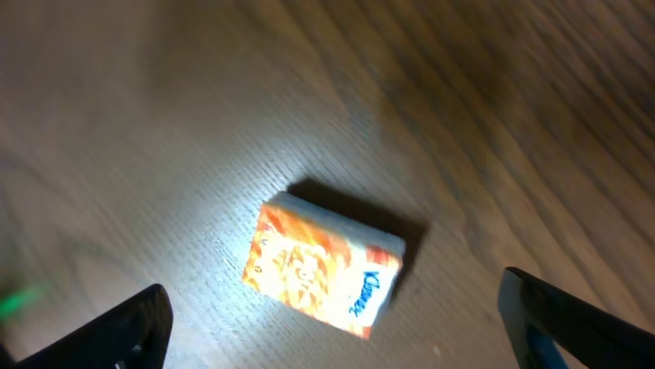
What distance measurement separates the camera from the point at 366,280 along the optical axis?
6.30 inches

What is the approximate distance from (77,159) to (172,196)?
8.0 centimetres

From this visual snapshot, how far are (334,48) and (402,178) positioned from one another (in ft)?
0.245

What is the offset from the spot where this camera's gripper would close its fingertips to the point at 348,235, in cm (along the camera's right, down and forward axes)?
(1.2, -0.9, 6.8)

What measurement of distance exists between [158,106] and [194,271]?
110 millimetres

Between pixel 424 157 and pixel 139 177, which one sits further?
pixel 139 177

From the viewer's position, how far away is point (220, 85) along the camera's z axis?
18.8cm

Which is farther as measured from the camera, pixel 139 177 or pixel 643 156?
pixel 139 177

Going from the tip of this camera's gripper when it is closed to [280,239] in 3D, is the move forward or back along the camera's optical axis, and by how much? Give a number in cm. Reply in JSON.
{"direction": "forward", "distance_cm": 7.0}

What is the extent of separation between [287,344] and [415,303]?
0.294 feet

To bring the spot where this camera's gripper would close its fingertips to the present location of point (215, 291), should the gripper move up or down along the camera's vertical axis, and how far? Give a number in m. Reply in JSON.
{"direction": "down", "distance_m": 0.038}

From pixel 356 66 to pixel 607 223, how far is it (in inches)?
5.45

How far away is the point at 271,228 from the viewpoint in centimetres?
16.6

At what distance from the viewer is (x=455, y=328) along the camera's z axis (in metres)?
0.182

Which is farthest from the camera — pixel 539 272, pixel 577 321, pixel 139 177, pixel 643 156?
pixel 139 177

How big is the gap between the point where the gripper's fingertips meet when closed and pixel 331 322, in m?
0.090

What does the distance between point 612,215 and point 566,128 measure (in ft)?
0.149

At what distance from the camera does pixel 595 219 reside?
0.152 meters

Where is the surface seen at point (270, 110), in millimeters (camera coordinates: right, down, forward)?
(-30, -40, 183)

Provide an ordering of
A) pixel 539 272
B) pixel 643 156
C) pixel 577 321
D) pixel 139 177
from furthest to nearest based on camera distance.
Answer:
pixel 139 177 → pixel 539 272 → pixel 643 156 → pixel 577 321

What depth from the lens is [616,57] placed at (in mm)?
137

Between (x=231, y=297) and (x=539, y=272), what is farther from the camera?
(x=231, y=297)

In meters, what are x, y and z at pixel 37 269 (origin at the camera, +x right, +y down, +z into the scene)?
(-0.233, 0.070, 0.267)

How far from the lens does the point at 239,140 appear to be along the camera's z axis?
193mm

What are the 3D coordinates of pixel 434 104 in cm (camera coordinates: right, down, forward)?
(5.3, -3.8, 16.0)

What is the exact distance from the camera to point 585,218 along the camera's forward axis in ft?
0.501

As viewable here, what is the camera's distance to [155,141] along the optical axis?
0.686ft
